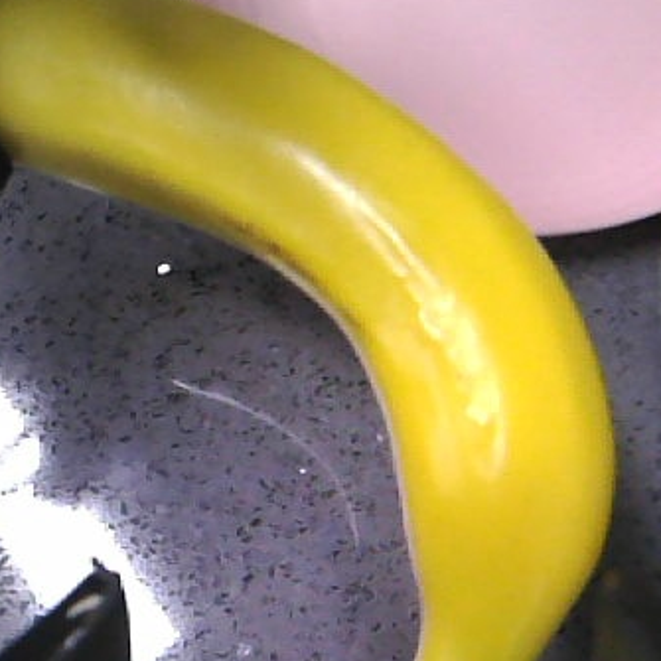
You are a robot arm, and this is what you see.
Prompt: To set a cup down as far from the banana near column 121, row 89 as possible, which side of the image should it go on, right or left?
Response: Right

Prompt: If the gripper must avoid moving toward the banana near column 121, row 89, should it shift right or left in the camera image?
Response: Right

